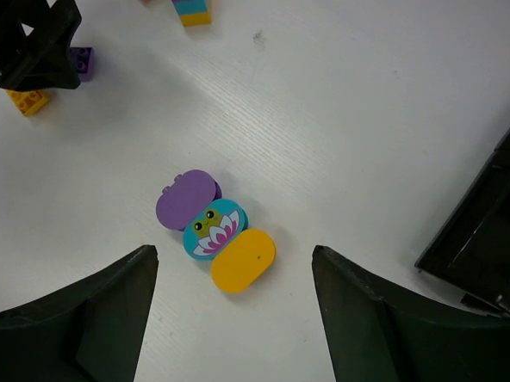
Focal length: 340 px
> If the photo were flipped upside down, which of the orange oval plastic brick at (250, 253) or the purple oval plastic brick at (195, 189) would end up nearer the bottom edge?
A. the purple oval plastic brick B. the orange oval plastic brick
A. the purple oval plastic brick
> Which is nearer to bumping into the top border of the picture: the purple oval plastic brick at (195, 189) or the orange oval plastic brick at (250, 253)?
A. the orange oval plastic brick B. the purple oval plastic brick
B. the purple oval plastic brick
